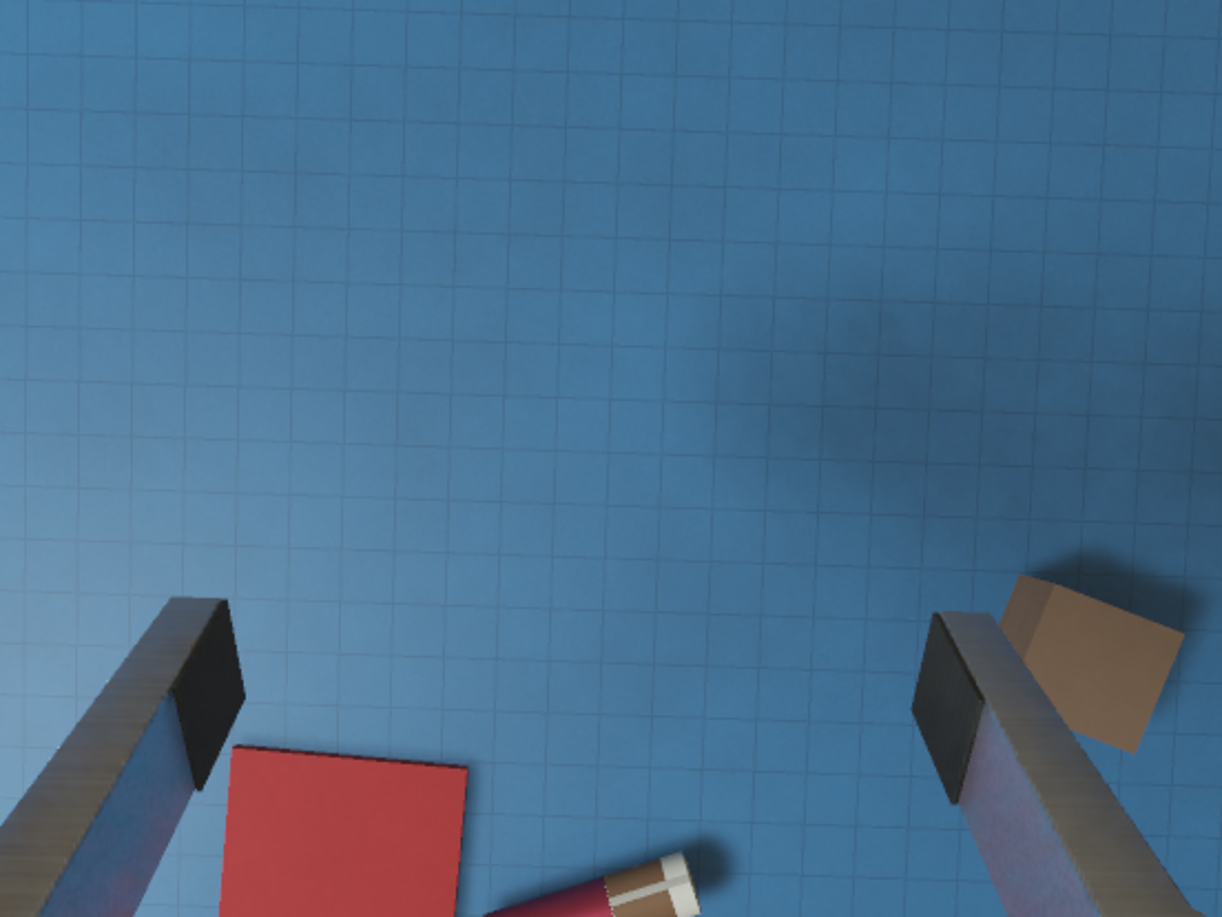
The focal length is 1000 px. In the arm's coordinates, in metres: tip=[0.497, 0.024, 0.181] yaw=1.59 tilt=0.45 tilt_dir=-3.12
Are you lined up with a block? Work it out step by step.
Block: at (1090, 658)
Going straight down, the gripper lands at: (582, 559)
Error right in the picture ≈ 0.113 m
Error up in the picture ≈ -0.018 m
Picture right, in the arm's axes = (cos(yaw), sin(yaw)) = (cos(1.59), sin(1.59)) = (-0.019, 1.000)
Picture up, in the arm's axes = (-sin(yaw), cos(yaw)) = (-1.000, -0.019)
Move = error right · picture right + error up · picture up = 0.113 · (-0.019, 1.000) + (-0.018) · (-1.000, -0.019) = (0.016, 0.113) m
Target = tip + move = (0.497, 0.024) + (0.016, 0.113) = (0.513, 0.137) m
Length of the move = √(0.016² + 0.113²) = 0.114 m
Lined up (within 0.02 m)? 0.114 ≥ 0.02, so no
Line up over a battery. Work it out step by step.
Battery: at (589, 913)
Going straight down, the gripper lands at: (582, 559)
Error right in the picture ≈ 0.003 m
Error up in the picture ≈ -0.079 m
Picture right, in the arm's axes = (cos(yaw), sin(yaw)) = (cos(1.59), sin(1.59)) = (-0.019, 1.000)
Picture up, in the arm's axes = (-sin(yaw), cos(yaw)) = (-1.000, -0.019)
Move = error right · picture right + error up · picture up = 0.003 · (-0.019, 1.000) + (-0.079) · (-1.000, -0.019) = (0.079, 0.005) m
Target = tip + move = (0.497, 0.024) + (0.079, 0.005) = (0.576, 0.029) m
Length of the move = √(0.079² + 0.005²) = 0.079 m
Lined up to begin with (within 0.02 m)? 0.079 ≥ 0.02, so no
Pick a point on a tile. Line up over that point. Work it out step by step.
Tile: at (339, 871)
Going straight down, the gripper lands at: (582, 559)
Error right in the picture ≈ -0.056 m
Error up in the picture ≈ -0.075 m
Picture right, in the arm's axes = (cos(yaw), sin(yaw)) = (cos(1.59), sin(1.59)) = (-0.019, 1.000)
Picture up, in the arm's axes = (-sin(yaw), cos(yaw)) = (-1.000, -0.019)
Move = error right · picture right + error up · picture up = -0.056 · (-0.019, 1.000) + (-0.075) · (-1.000, -0.019) = (0.076, -0.055) m
Target = tip + move = (0.497, 0.024) + (0.076, -0.055) = (0.573, -0.031) m
Length of the move = √(0.076² + (-0.055)²) = 0.094 m
Lined up to begin with (within 0.02 m)? 0.094 ≥ 0.02, so no
